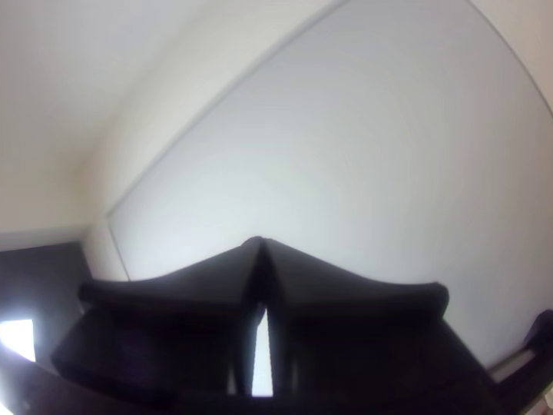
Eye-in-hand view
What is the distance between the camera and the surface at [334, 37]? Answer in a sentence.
From the viewpoint of this photo, the surface at [334, 37] is 629 millimetres away.
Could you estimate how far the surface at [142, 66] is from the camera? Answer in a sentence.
The camera depth at the surface at [142, 66] is 876 millimetres.
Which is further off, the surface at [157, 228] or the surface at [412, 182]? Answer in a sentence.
Looking at the surface at [157, 228] and the surface at [412, 182], the one further back is the surface at [157, 228].
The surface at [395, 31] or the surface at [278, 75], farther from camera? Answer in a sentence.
Ranking the surface at [395, 31] and the surface at [278, 75] by depth, the farther comes out as the surface at [278, 75].
